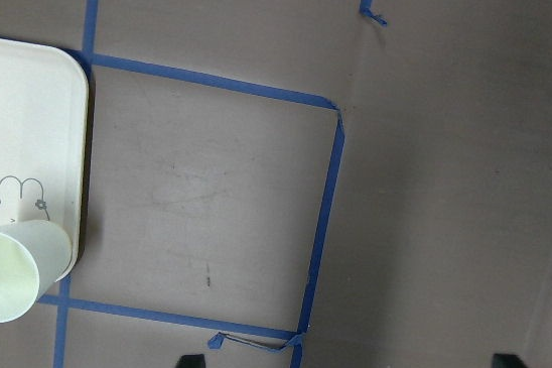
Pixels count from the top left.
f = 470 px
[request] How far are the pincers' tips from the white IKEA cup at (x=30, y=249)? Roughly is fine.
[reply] Around 33 centimeters.
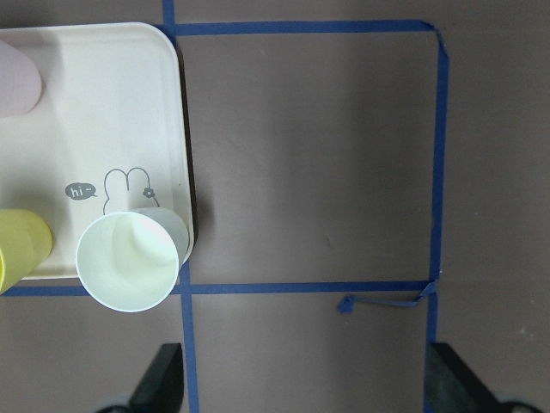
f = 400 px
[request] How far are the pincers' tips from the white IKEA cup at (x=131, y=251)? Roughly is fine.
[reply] Around 26 centimeters.
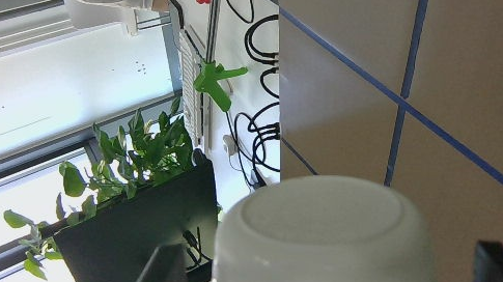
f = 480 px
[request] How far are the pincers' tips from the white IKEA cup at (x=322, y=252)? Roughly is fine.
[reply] Around 5 centimeters.
